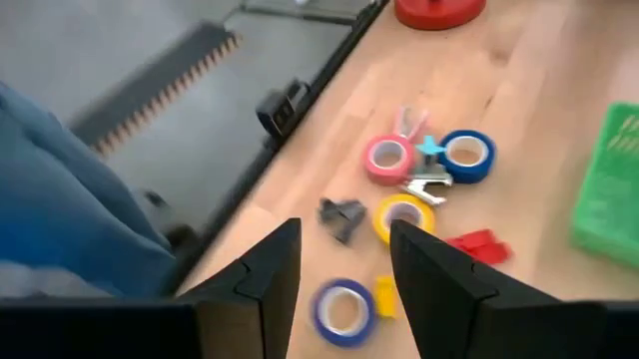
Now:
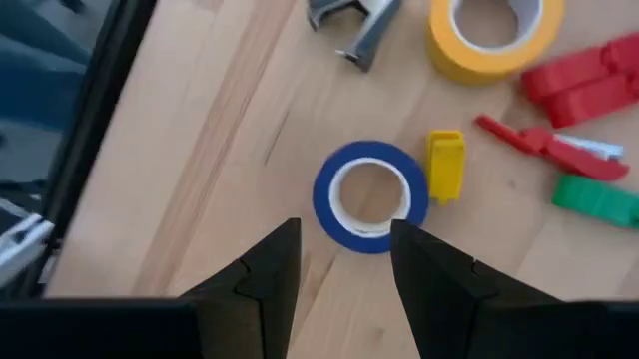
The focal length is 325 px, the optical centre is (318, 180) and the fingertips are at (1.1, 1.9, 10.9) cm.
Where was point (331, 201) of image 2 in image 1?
[322, 313]
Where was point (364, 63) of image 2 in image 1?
[344, 242]
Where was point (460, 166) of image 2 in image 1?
[391, 295]
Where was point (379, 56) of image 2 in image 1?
[354, 240]
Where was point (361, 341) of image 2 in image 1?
out of view
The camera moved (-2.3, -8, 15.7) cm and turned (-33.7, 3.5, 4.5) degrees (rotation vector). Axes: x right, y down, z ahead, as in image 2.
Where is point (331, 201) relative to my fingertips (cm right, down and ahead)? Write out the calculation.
Match in image 1: (322, 313)
Lens distortion: small
With the camera's turn undone = (322, 313) rotated by (33.7, -3.5, -4.5) degrees = (304, 114)
Shift in y = 114 - 201 = -87 px
Pixels from centre = 114 - 180 = -66 px
Depth = (focal length * move down - pixels from centre * move ahead) / shift = (325 * (-8) - (-66) * 15.7) / (-87) = (-2600 - (-1036.2)) / (-87) = -1563.8 / (-87) = 18.0 cm
Right of the camera = (x - centre x) * depth / focal length = (331 - 318) * 18.0 / 325 = 0.7 cm
Down from the camera = (y - centre y) * depth / focal length = (201 - 180) * 18.0 / 325 = 1.2 cm
From the fingertips = (right, down, depth) - fingertips = (0.7, 1.2, 18.0) - (1.1, 1.9, 10.9) = (-0.4, -0.7, 7.1) cm
Between the fingers? no
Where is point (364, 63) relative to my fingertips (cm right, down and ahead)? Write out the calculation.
Match in image 1: (344, 242)
Lens distortion: small
With the camera's turn undone = (344, 242) rotated by (33.7, -3.5, -4.5) degrees = (322, 41)
Shift in x = 322 - 364 = -42 px
Pixels from centre = 322 - 318 = 4 px
Depth = (focal length * move right - pixels from centre * move ahead) / shift = (325 * (-2.3) - 4 * 15.7) / (-42) = (-747.5 - 62.8) / (-42) = -810.3 / (-42) = 19.3 cm
Right of the camera = (x - centre x) * depth / focal length = (364 - 318) * 19.3 / 325 = 2.7 cm
Down from the camera = (y - centre y) * depth / focal length = (63 - 180) * 19.3 / 325 = -6.9 cm
From the fingertips = (right, down, depth) - fingertips = (2.7, -6.9, 19.3) - (1.1, 1.9, 10.9) = (1.6, -8.8, 8.4) cm
Between the fingers? no
